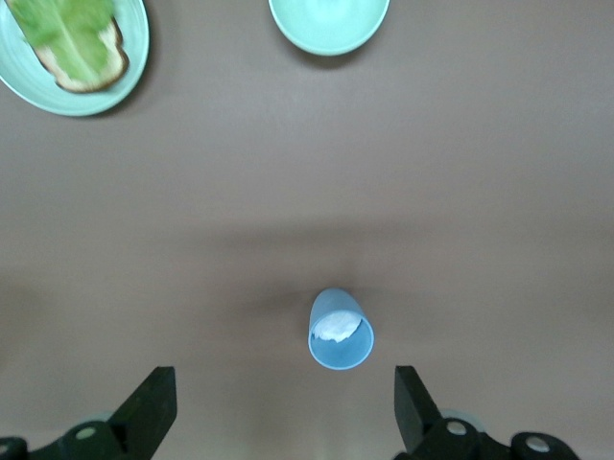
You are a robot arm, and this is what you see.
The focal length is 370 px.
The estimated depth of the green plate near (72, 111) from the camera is 46.0 centimetres.
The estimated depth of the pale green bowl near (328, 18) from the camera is 45.5 centimetres.
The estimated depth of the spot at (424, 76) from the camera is 47.7 centimetres.
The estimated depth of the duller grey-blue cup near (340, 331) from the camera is 50.9 centimetres.
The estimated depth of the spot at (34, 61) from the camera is 45.7 centimetres.
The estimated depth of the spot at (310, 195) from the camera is 51.0 centimetres.
